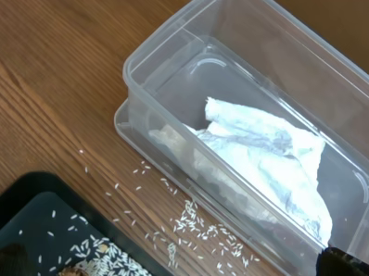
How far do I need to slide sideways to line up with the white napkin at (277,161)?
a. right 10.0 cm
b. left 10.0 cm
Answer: a. right 10.0 cm
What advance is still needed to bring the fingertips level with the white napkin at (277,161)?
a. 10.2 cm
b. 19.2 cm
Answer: b. 19.2 cm
